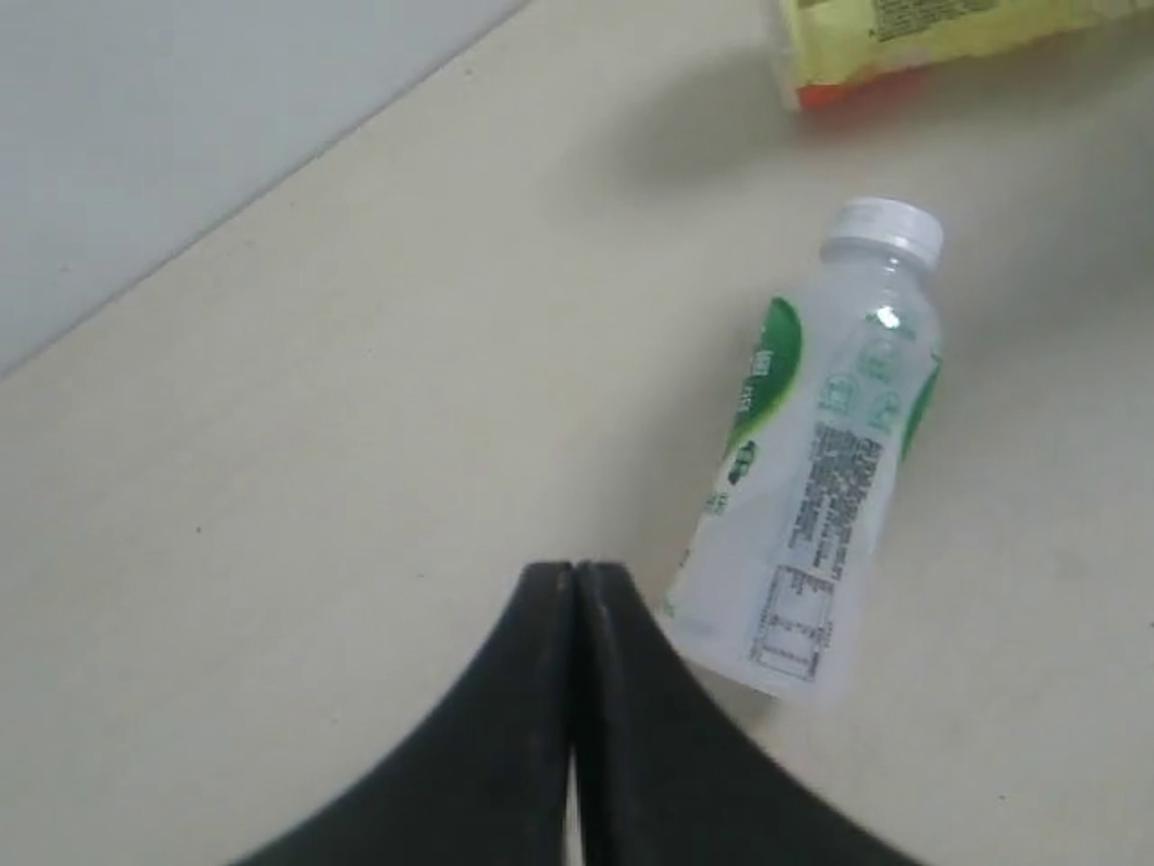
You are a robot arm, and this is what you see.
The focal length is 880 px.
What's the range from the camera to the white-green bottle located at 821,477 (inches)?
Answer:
11.3 inches
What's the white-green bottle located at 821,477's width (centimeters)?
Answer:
5.5 centimeters
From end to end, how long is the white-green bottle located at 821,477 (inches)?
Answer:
6.8 inches
